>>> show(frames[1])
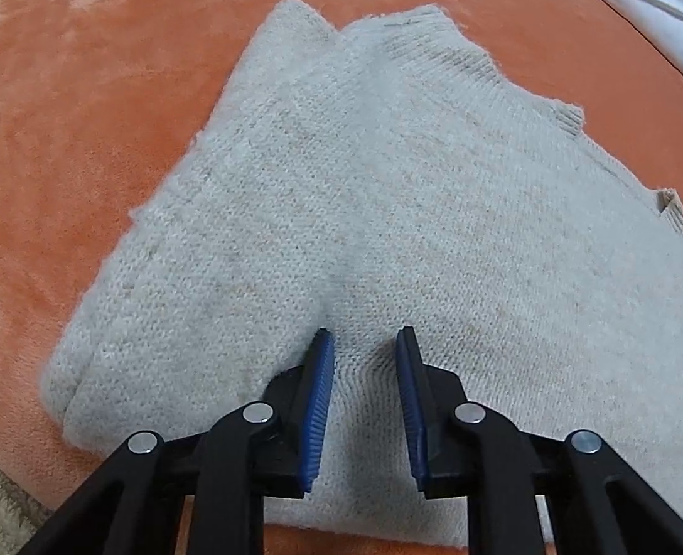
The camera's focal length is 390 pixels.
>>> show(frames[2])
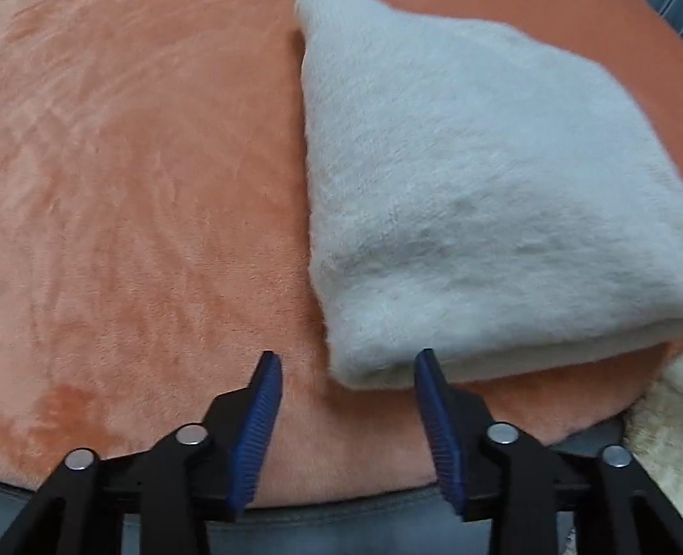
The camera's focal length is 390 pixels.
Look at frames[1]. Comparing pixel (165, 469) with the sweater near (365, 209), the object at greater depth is the sweater near (365, 209).
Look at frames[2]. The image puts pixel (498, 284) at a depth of 0.14 meters.
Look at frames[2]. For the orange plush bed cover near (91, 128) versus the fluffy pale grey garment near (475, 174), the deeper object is the orange plush bed cover.
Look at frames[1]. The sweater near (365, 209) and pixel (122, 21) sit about 0.19 meters from each other.
